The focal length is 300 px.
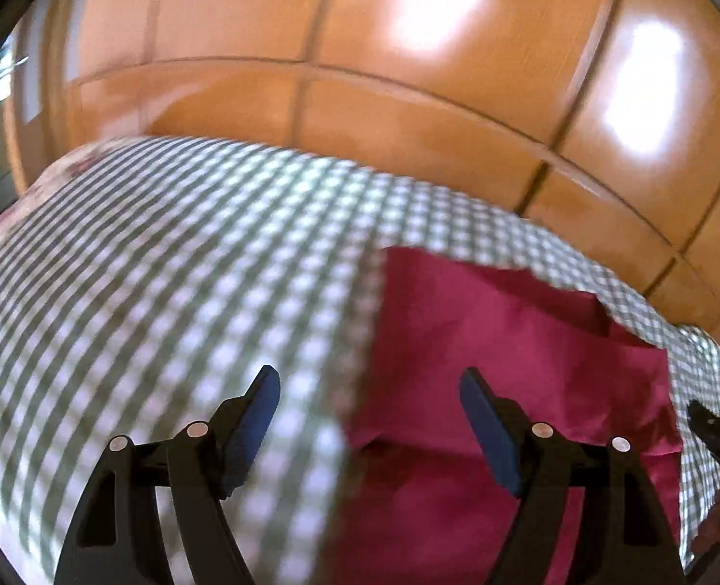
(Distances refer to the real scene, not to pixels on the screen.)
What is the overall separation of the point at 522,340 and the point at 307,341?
0.589 feet

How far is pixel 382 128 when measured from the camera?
1.327 feet

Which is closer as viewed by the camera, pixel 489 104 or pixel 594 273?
pixel 489 104

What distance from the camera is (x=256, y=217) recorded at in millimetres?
308

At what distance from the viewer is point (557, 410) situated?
0.192 meters

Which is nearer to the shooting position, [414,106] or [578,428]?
[578,428]

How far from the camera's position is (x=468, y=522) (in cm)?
13.8

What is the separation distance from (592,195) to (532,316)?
1.046ft

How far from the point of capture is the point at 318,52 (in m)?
0.333

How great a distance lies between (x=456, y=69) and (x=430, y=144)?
0.128 meters

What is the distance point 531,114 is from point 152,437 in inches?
21.84

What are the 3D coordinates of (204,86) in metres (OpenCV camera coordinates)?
(-0.282, -0.371, 0.387)

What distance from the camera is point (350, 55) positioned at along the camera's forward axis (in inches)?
13.00

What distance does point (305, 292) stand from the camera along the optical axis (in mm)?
256

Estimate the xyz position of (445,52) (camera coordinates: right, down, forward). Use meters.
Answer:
(0.115, -0.332, 0.298)

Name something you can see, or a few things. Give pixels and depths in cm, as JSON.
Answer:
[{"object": "dark red garment", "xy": [505, 358], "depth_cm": 21.4}, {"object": "green-and-white checked cloth", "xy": [176, 262], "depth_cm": 24.2}]

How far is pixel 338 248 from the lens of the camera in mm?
302
